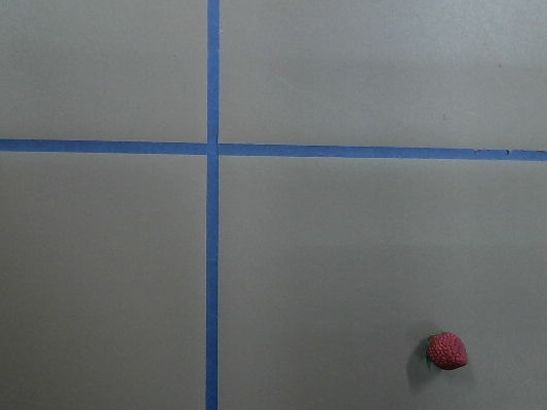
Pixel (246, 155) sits 40.6 centimetres from the camera.
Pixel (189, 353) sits 39.0 centimetres from the camera.
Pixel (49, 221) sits 38.1 centimetres from the camera.
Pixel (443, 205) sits 42.8 centimetres from the camera.
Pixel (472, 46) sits 43.8 centimetres from the camera.
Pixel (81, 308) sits 38.1 centimetres from the camera.
